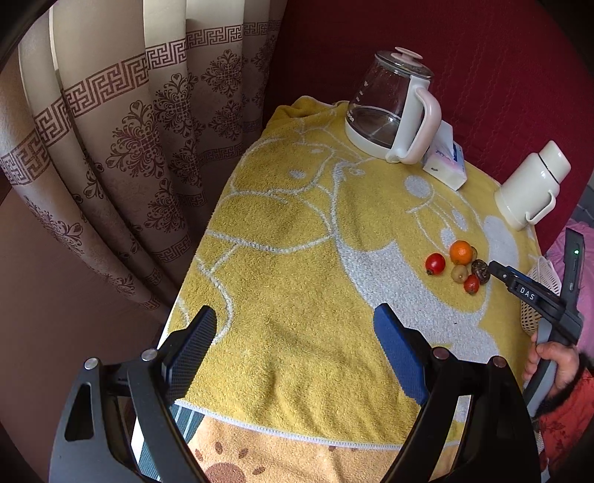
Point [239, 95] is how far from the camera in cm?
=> 54.8cm, roughly.
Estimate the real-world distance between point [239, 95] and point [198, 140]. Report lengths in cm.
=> I'd say 18.5cm.
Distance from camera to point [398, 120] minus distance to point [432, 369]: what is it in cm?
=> The gap is 26.5cm.
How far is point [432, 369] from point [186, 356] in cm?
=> roughly 9.5cm
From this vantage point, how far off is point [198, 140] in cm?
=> I'd estimate 60.4cm.
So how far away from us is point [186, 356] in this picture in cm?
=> 7.6cm, roughly.
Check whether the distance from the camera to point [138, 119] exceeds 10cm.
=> yes
